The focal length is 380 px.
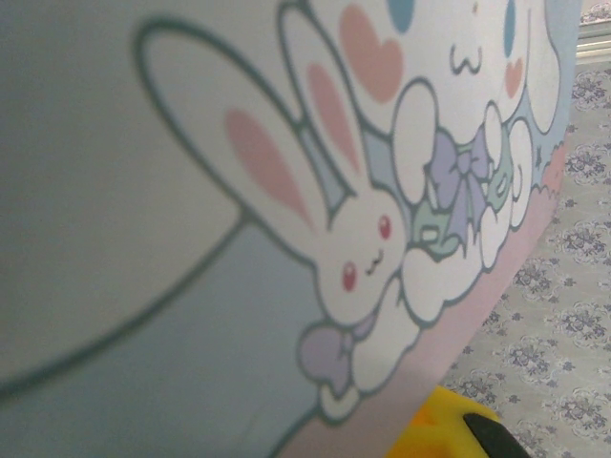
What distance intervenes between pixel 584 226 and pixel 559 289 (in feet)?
0.319

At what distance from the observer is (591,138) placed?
546 millimetres

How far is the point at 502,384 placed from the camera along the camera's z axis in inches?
20.95

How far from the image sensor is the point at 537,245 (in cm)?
55.2

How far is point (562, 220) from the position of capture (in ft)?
1.782

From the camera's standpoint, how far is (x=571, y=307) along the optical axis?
20.40 inches

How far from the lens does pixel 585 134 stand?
550 millimetres

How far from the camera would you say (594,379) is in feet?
1.615

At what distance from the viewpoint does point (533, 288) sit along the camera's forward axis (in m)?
0.542

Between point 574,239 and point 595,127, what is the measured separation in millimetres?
170

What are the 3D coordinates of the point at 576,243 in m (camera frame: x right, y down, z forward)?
(0.381, 0.020, 0.531)

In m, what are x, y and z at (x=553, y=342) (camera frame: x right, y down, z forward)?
(0.340, 0.158, 0.519)

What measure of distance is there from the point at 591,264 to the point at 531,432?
247 mm

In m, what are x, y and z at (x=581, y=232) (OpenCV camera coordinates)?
(0.389, 0.004, 0.531)

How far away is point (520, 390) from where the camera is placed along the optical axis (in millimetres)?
522

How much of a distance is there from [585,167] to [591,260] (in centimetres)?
13.7
